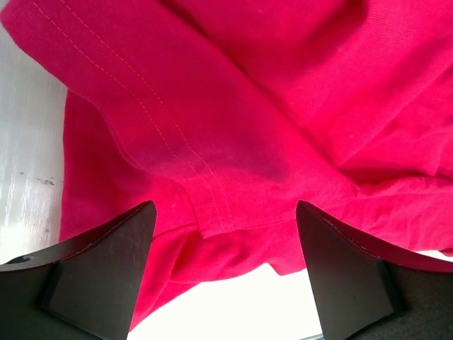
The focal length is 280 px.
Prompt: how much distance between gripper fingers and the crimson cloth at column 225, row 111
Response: Approximately 5.2 cm.

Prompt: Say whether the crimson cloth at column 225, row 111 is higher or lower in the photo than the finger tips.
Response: Higher.

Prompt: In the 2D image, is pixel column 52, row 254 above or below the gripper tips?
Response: Below.

